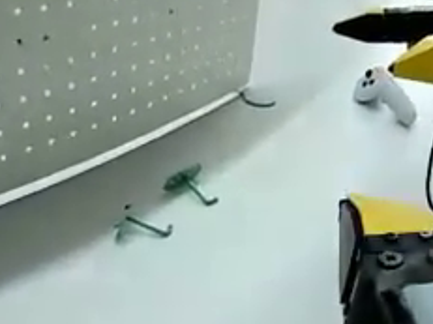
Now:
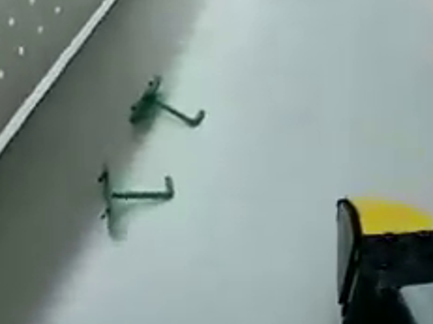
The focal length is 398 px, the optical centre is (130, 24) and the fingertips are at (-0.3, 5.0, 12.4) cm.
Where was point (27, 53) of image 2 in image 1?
[98, 129]
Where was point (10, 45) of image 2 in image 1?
[87, 119]
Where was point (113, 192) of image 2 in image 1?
[129, 217]
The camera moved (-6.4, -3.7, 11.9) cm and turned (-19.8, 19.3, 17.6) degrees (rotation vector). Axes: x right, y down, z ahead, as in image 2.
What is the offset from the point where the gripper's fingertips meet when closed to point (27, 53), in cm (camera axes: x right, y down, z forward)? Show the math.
Match in image 1: (98, 129)
Lens distortion: too large to triangulate
Depth ≈ 28.3 cm
Right of the camera ≈ -7.6 cm
Down from the camera ≈ 2.1 cm
Offset = (right, down, depth) - fingertips = (-7.6, 2.1, 28.3) - (-0.3, 5.0, 12.4) = (-7.3, -2.9, 15.9) cm
Would closing now pinch that exact spot? no
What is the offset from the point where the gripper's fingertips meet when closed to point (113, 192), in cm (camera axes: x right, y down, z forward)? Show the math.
Match in image 1: (129, 217)
Lens distortion: too large to triangulate
Depth ≈ 22.2 cm
Right of the camera ≈ -1.0 cm
Down from the camera ≈ 10.0 cm
Offset = (right, down, depth) - fingertips = (-1.0, 10.0, 22.2) - (-0.3, 5.0, 12.4) = (-0.7, 5.0, 9.8) cm
Would closing now pinch that exact spot? no
